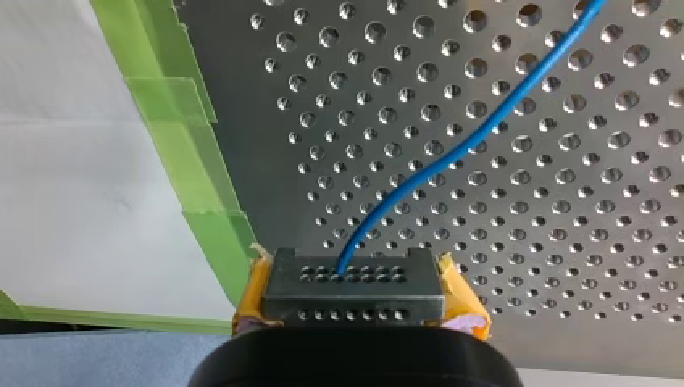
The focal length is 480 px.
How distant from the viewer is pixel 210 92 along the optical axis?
0.243m

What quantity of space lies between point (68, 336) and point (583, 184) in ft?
1.499

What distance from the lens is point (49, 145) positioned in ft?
0.981

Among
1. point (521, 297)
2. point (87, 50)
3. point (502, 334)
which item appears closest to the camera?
point (87, 50)

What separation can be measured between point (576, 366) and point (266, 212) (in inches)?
9.56

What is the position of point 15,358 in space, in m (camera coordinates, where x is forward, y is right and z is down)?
(0.483, -0.327, 0.151)

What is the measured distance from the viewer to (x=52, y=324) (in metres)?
0.473

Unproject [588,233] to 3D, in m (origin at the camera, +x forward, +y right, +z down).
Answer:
(0.257, 0.129, 0.014)

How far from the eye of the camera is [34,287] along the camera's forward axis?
43.0 cm

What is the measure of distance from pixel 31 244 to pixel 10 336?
155mm

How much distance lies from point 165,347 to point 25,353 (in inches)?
5.93

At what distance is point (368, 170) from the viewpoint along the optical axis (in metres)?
0.257

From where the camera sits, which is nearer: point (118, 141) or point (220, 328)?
point (118, 141)

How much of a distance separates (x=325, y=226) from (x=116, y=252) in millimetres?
174

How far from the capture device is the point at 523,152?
231 millimetres

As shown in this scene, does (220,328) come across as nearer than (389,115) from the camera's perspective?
No

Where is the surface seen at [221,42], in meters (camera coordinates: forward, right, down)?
(0.222, -0.056, -0.075)

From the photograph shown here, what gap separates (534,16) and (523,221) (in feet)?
0.364

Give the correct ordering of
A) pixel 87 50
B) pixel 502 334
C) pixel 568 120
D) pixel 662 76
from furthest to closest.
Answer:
pixel 502 334 > pixel 87 50 > pixel 568 120 > pixel 662 76

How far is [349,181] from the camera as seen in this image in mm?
265

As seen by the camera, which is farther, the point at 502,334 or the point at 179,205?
the point at 502,334

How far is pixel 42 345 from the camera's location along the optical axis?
1.540 feet

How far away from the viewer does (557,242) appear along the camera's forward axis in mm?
266
